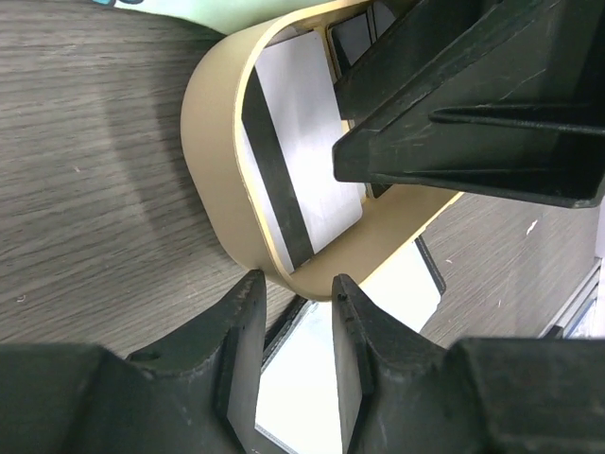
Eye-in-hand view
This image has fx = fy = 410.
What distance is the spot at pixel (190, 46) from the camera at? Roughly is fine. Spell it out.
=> six inches
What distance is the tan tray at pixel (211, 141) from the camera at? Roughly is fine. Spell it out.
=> five inches
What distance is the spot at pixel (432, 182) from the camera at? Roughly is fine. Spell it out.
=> five inches
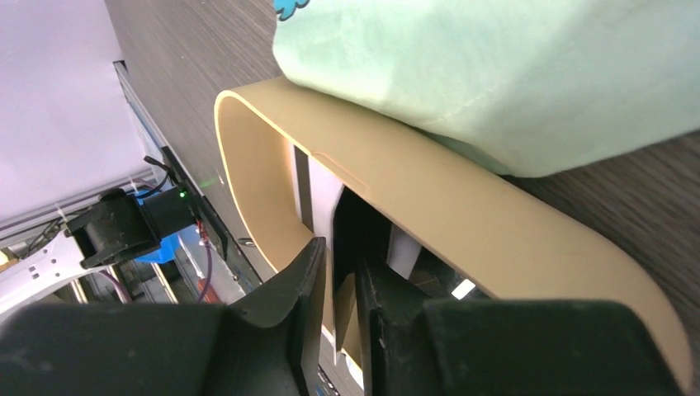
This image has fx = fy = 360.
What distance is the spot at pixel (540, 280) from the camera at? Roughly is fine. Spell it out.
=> three inches
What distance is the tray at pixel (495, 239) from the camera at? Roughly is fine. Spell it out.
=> three inches
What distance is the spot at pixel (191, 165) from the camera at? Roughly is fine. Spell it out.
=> nineteen inches
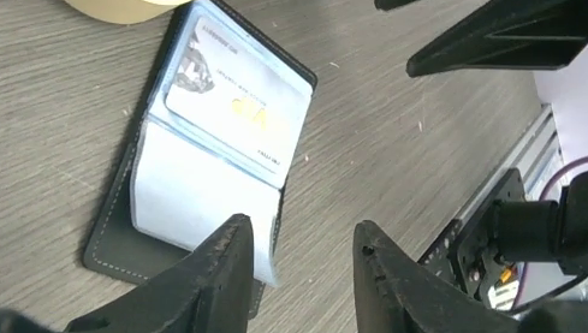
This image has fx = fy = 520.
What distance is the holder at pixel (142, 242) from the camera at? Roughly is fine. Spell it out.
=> ten inches
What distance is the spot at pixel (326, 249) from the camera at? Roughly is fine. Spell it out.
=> fourteen inches
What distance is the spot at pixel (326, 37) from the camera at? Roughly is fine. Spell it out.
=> fourteen inches
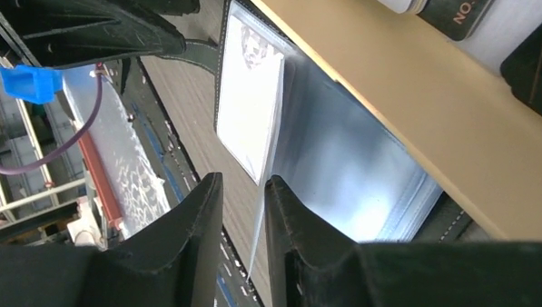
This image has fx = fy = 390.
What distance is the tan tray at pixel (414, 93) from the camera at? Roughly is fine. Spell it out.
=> four inches
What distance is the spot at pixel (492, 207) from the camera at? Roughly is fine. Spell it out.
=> three inches
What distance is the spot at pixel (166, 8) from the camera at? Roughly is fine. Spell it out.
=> eight inches
